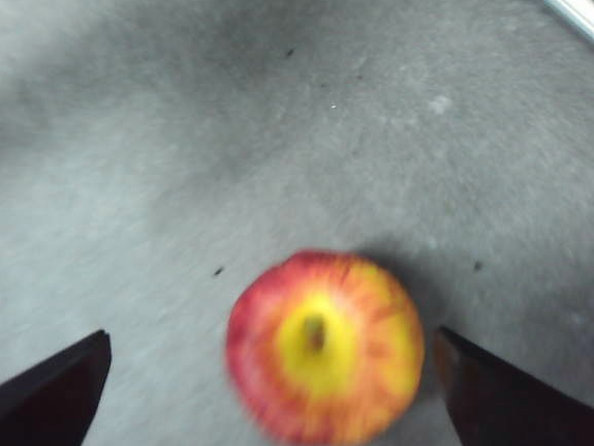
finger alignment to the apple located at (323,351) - right: 1 inch / down: 1 inch
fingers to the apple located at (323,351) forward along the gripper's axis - 1 inch
